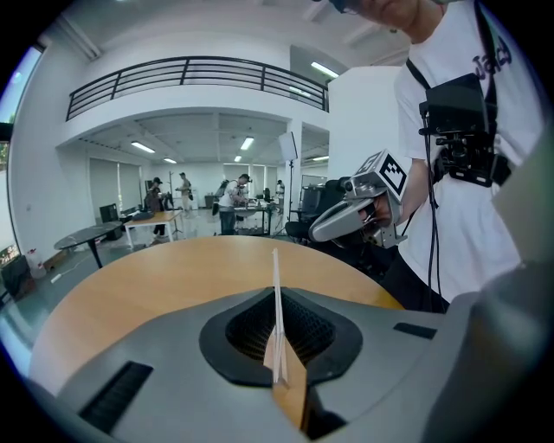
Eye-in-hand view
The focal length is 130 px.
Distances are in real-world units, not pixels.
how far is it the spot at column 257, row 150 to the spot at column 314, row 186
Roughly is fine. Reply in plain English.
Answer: They're about 3.3 m apart.
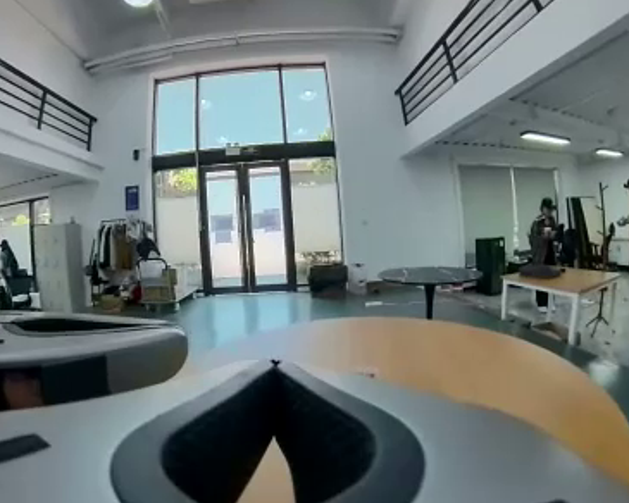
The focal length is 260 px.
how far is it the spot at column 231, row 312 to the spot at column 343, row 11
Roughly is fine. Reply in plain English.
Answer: They're about 5.3 m apart.
